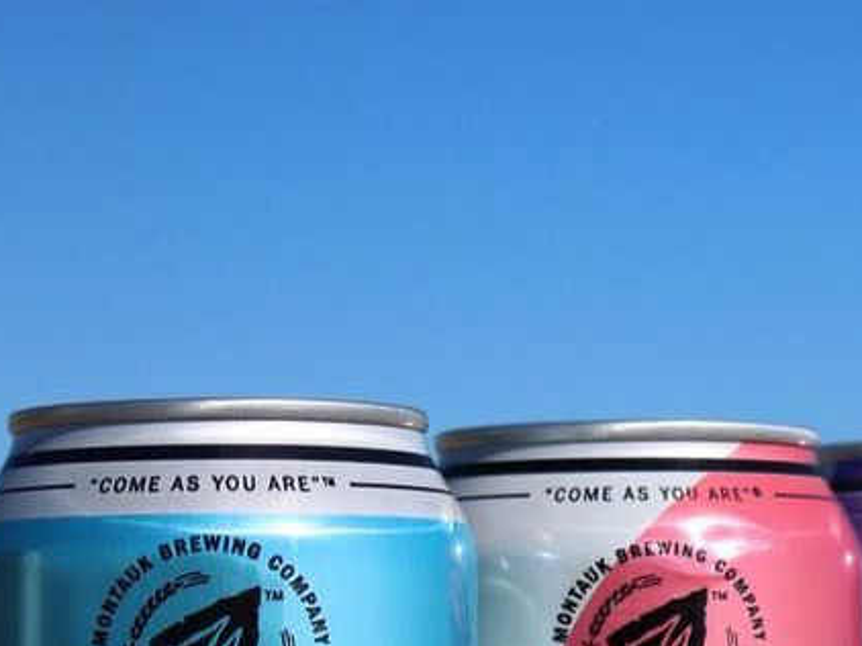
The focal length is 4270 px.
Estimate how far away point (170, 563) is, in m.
0.535
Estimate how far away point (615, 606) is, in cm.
56.9
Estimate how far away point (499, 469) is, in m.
0.581
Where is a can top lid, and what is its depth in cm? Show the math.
Location: (215, 413)
Edge pixels: (9, 418), (423, 413)
Size in the image = sqrt((423 - 9)**2 + (418 - 413)**2) = 414 px
Physical size ~ 5.3 cm
Distance = focal length * physical size / size in the image = 4270 * 5.3 / 414 = 54.7 cm
